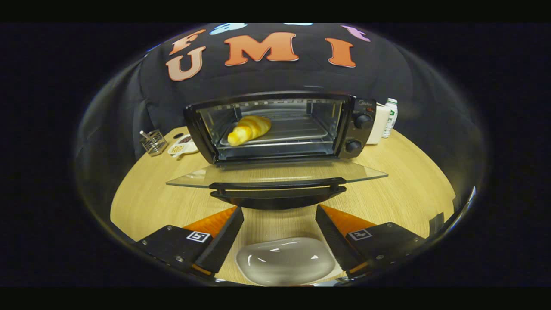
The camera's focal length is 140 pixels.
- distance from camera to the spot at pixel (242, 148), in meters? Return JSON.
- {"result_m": 0.319}
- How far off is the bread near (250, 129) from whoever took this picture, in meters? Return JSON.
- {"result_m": 0.291}
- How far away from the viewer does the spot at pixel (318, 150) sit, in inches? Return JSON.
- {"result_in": 12.2}
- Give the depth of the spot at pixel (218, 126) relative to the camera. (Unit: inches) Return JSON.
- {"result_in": 12.5}
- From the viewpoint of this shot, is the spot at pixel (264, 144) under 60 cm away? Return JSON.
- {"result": true}
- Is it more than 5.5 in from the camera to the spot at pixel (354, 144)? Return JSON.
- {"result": true}
